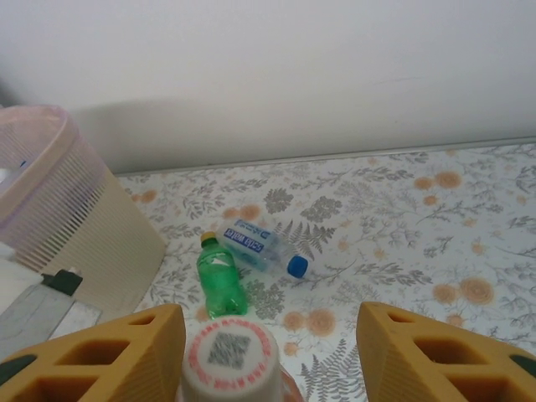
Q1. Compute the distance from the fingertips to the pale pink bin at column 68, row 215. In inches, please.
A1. I'd put it at 16.7 inches.

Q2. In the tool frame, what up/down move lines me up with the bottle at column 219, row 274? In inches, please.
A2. Shift 10.0 inches down.

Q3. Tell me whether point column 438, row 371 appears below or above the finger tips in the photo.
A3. In the photo, point column 438, row 371 is below the finger tips.

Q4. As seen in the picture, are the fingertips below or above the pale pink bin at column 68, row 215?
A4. In the picture, the fingertips are below the pale pink bin at column 68, row 215.

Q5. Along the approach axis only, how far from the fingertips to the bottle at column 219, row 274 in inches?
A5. The bottle at column 219, row 274 is 13.2 inches ahead.

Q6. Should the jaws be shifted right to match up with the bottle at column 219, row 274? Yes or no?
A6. No.

